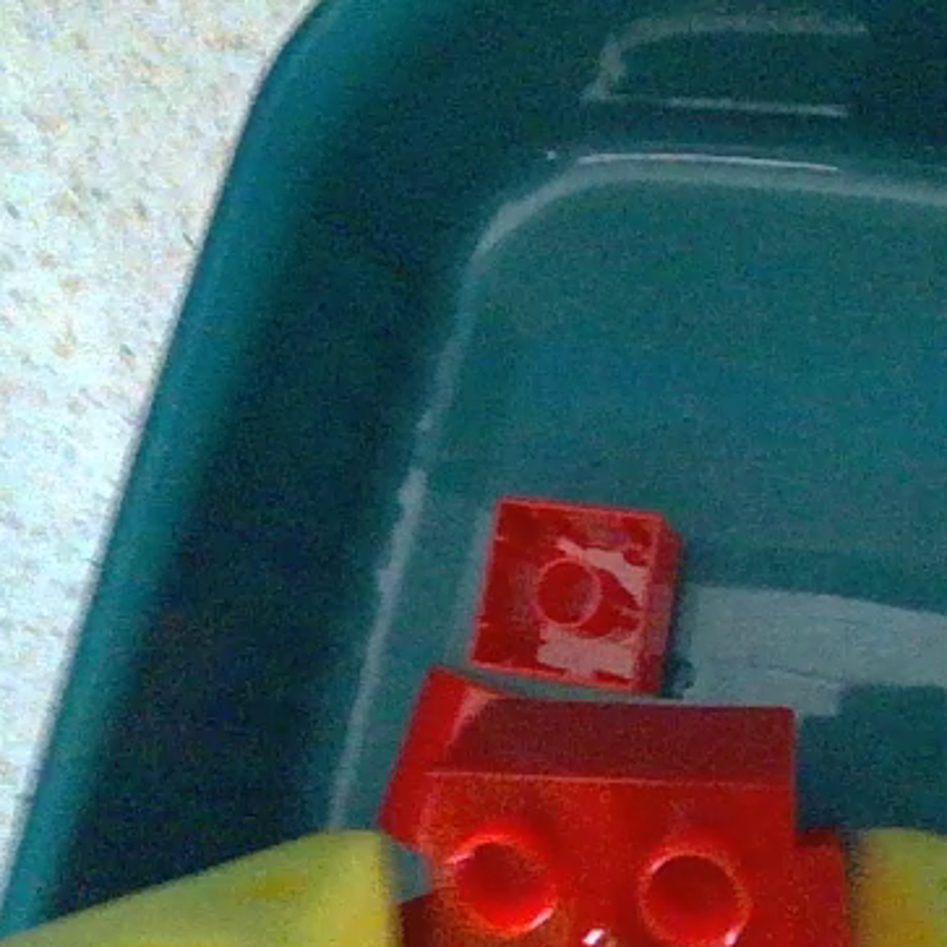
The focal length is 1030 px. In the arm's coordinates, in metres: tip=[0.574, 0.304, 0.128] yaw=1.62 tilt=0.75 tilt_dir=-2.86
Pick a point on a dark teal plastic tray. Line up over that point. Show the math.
Dark teal plastic tray: at (157, 570)
Spot straight below the gripper: (734, 828)
Error right in the picture ≈ -0.085 m
Error up in the picture ≈ 0.042 m
Picture right, in the arm's axes = (cos(yaw), sin(yaw)) = (cos(1.62), sin(1.62)) = (-0.049, 0.999)
Picture up, in the arm's axes = (-sin(yaw), cos(yaw)) = (-0.999, -0.049)
Move = error right × picture right + error up × picture up = -0.085 × (-0.049, 0.999) + 0.042 × (-0.999, -0.049) = (-0.038, -0.087) m
Target = tip + move = (0.574, 0.304) + (-0.038, -0.087) = (0.536, 0.217) m
Distance to move = √((-0.038)² + (-0.087)²) = 0.095 m
Lined up before the move (within 0.02 m)? 0.095 ≥ 0.02, so no
